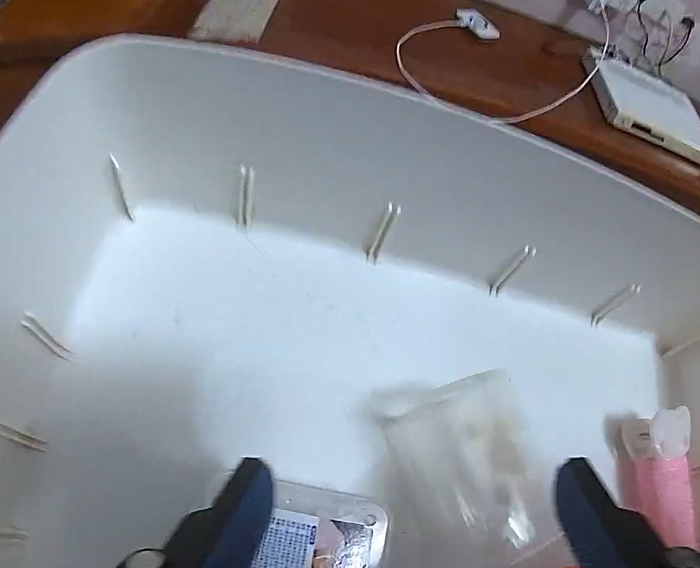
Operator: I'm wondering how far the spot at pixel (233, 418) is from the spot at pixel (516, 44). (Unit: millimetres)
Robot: The spot at pixel (233, 418) lies at a distance from the spot at pixel (516, 44) of about 944 mm.
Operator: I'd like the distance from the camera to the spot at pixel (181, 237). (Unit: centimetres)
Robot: The spot at pixel (181, 237) sits 19.3 cm from the camera.
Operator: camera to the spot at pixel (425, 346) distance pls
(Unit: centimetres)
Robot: The z-distance from the camera to the spot at pixel (425, 346) is 19.1 cm.
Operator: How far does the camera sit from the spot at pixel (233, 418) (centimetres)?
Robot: Looking through the camera, the spot at pixel (233, 418) is about 16.5 cm away.
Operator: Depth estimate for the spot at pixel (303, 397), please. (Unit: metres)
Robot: Relative to the camera, the spot at pixel (303, 397) sits at a depth of 0.173 m.
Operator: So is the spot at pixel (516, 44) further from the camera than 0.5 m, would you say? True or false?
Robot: true
